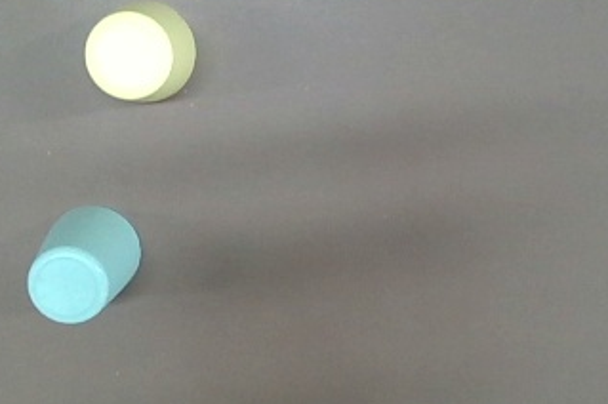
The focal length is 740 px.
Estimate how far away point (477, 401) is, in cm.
61.9
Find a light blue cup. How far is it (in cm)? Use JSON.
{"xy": [90, 256], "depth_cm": 50.3}
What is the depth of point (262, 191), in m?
0.579
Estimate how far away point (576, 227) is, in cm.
58.7
